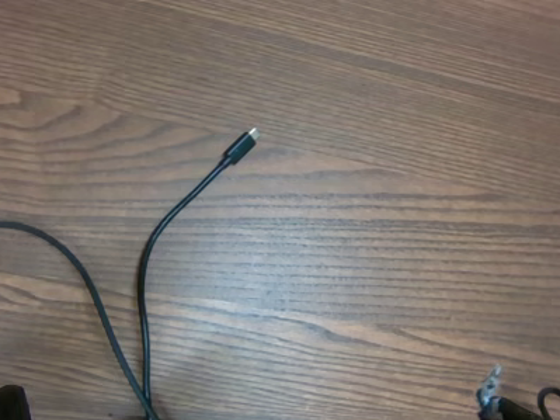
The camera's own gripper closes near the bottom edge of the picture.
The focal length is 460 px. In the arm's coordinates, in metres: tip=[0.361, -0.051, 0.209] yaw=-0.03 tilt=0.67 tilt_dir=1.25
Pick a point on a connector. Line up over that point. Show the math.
Connector: pixel (239, 148)
Going straight down, the gripper lands at: (187, 360)
Error right in the image ~ 0.031 m
Error up in the image ~ 0.151 m
Image right, in the arm's axes = (cos(yaw), sin(yaw)) = (cos(-0.03), sin(-0.03)) = (1.000, -0.030)
Image up, in the arm's axes = (-sin(yaw), cos(yaw)) = (0.030, 1.000)
Move = error right * image right + error up * image up = 0.031 * (1.000, -0.030) + 0.151 * (0.030, 1.000) = (0.036, 0.150) m
Target = tip + move = (0.361, -0.051) + (0.036, 0.150) = (0.397, 0.099) m
Distance to move = sqrt(0.036**2 + 0.150**2) = 0.154 m
Lined up before the move (within 0.02 m)? 0.154 >= 0.02, so no
